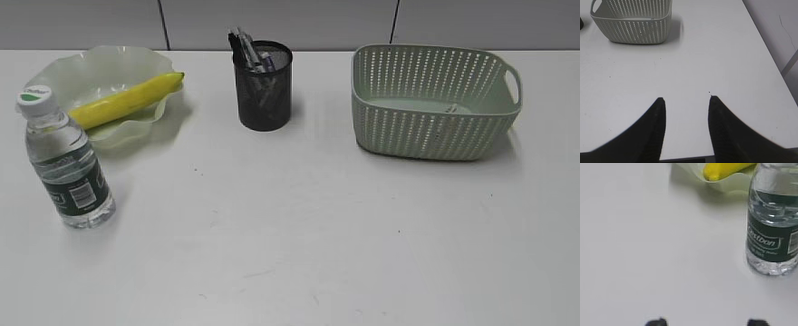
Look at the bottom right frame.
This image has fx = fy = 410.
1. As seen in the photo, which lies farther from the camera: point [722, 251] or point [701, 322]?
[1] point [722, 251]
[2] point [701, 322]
1
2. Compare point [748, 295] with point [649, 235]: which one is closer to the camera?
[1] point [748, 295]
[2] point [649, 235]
1
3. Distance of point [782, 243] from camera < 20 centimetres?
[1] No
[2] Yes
1
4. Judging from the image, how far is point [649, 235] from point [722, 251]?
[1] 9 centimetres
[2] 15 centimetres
1
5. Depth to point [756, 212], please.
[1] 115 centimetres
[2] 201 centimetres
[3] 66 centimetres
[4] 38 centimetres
4
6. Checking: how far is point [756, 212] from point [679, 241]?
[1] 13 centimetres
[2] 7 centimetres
1
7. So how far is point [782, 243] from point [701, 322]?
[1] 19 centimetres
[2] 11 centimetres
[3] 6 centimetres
2
